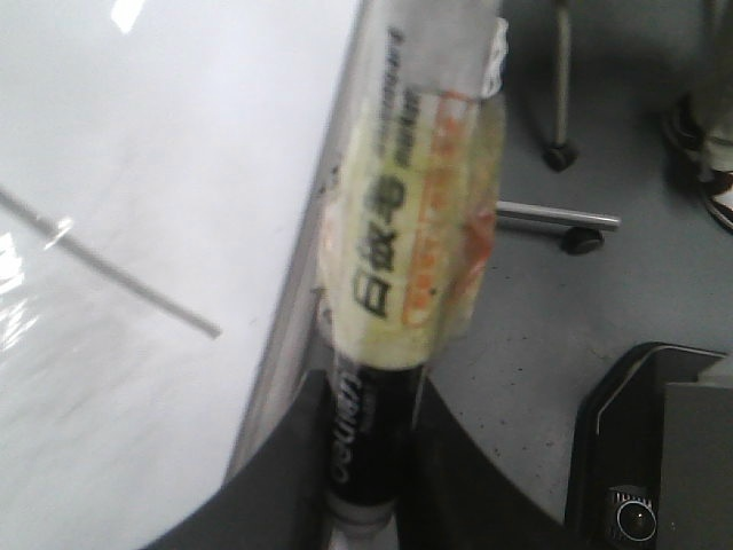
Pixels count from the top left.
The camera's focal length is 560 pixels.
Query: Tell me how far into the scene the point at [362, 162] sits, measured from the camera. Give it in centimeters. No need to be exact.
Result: It's about 7 cm away.
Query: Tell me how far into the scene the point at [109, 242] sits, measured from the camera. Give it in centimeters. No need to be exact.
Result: It's about 20 cm away.
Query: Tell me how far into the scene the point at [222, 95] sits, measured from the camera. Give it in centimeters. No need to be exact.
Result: It's about 23 cm away.
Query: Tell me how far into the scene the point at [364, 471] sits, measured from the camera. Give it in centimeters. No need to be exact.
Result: It's about 9 cm away.
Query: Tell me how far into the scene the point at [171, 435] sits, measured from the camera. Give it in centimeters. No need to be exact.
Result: It's about 21 cm away.
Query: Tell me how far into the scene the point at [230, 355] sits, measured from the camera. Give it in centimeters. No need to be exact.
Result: It's about 23 cm away.
